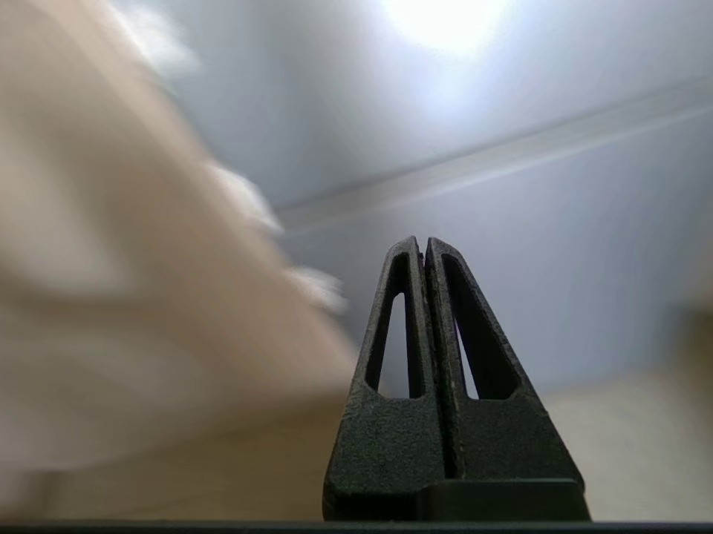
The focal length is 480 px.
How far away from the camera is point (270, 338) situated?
0.965m

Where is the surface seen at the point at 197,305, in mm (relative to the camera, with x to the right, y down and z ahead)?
(-275, 68, 859)

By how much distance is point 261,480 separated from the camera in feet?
4.152

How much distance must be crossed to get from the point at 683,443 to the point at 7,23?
1.294 m

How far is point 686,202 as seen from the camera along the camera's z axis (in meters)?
0.624

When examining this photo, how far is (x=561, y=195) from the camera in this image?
23.38 inches

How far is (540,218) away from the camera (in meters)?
0.623

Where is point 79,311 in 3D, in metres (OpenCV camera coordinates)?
(-0.469, 0.075, 0.842)

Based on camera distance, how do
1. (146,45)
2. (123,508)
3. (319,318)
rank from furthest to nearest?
(123,508) > (319,318) > (146,45)

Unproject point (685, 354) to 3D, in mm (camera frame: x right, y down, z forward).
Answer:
(764, 203, 1075)

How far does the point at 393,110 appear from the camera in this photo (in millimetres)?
482

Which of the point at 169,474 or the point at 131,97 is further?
the point at 169,474

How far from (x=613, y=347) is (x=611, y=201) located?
1.497ft

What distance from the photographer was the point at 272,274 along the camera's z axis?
81.0 cm

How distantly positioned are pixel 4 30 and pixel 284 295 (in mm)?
517

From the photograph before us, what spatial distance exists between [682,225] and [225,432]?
1183 millimetres

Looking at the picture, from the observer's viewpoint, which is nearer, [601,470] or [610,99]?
[610,99]

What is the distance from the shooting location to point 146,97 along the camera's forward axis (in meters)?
0.540

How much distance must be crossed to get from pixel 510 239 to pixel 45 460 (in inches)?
54.42

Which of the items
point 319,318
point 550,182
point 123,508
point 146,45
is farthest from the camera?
point 123,508

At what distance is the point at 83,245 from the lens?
2.348 feet

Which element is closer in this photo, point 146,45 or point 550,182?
point 146,45

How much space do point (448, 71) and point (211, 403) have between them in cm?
99.2
